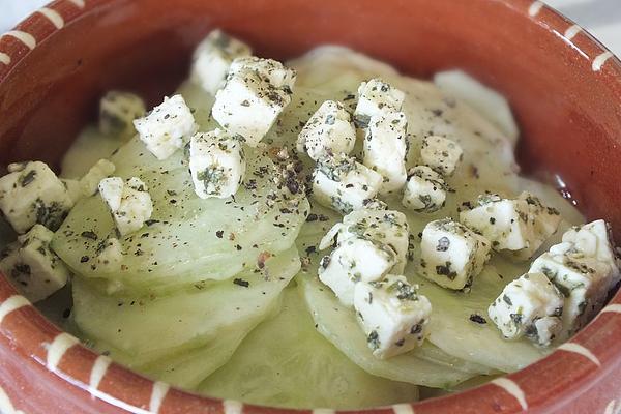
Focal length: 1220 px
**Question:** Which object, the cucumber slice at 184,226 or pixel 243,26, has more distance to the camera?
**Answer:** pixel 243,26

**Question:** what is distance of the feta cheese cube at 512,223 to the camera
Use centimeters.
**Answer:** 22.6

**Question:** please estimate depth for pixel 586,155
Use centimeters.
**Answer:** 24.8

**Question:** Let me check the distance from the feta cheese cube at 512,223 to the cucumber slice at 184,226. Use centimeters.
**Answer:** 6.0

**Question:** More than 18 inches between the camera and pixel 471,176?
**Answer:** no

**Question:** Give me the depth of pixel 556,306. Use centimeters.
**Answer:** 20.9

